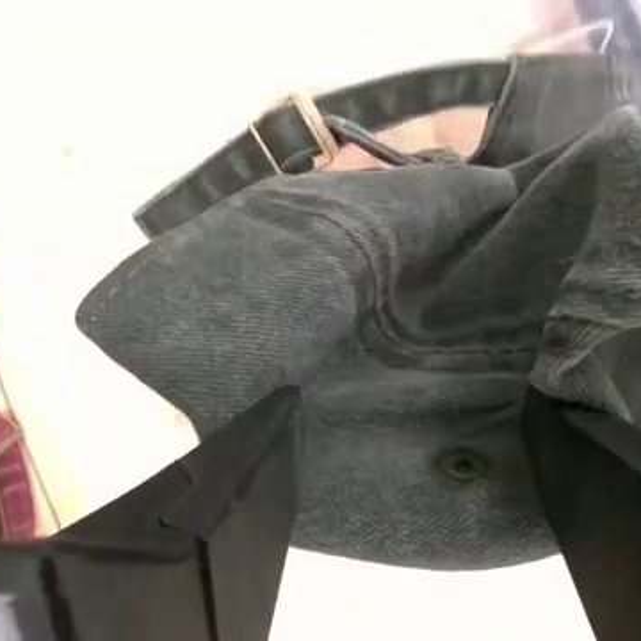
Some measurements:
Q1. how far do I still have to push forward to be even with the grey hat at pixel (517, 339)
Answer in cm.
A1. It's 1.5 cm.

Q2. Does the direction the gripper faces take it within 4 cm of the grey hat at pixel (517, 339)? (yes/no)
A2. yes

